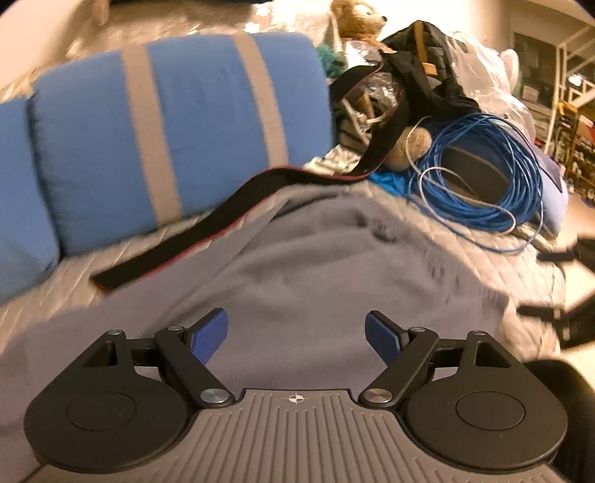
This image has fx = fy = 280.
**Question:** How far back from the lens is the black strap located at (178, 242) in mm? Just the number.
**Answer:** 380

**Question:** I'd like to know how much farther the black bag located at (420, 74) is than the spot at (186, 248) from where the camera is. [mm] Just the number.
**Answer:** 162

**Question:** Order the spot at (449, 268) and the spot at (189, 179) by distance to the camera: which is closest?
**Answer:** spot at (449, 268)

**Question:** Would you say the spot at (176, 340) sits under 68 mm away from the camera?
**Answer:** no

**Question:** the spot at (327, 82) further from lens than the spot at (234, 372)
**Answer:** yes

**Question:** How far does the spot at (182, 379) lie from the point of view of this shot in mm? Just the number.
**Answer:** 63

